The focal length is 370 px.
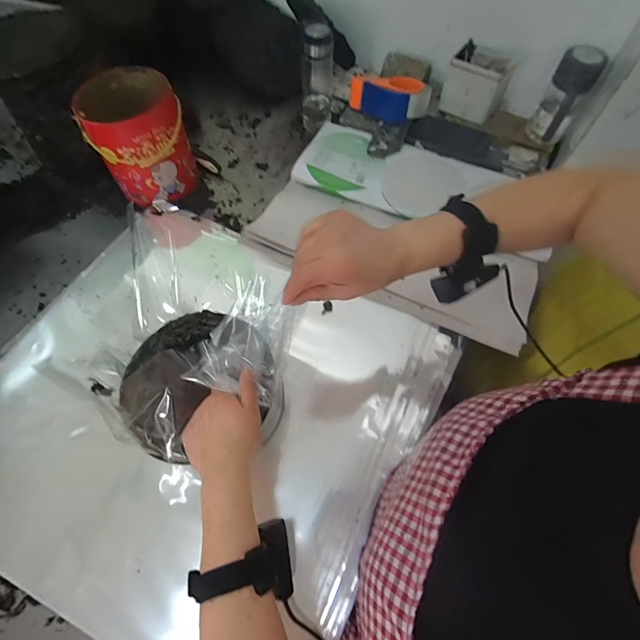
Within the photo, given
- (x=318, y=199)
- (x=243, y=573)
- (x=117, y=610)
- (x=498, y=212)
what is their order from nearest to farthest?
(x=243, y=573) < (x=498, y=212) < (x=117, y=610) < (x=318, y=199)

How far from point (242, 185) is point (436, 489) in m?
0.728

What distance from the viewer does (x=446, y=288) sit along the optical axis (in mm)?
401

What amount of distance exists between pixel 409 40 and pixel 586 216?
2.683ft

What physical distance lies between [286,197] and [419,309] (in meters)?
0.350

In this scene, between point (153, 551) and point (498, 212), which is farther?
point (153, 551)

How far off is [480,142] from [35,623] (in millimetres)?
1090

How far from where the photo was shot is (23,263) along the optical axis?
2.241ft

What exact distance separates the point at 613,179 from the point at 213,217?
63.1 cm

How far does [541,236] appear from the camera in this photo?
1.171ft

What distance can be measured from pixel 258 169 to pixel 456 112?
1.534ft

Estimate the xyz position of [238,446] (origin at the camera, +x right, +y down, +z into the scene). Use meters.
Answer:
(-0.086, 0.133, 0.384)

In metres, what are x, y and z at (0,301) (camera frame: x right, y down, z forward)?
(-0.564, -0.033, 0.647)

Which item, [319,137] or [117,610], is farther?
[319,137]

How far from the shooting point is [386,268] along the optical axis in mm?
344

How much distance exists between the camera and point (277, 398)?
1.747 feet

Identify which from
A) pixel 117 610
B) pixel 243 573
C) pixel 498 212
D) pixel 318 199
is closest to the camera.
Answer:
pixel 243 573

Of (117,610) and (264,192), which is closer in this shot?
(117,610)

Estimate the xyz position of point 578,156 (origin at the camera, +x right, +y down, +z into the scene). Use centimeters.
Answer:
(49.6, -31.3, 70.4)

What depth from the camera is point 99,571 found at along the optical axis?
431 millimetres

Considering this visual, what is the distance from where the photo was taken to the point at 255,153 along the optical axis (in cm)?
84.0

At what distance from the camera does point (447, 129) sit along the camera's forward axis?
2.716 feet

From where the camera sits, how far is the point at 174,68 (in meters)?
0.848
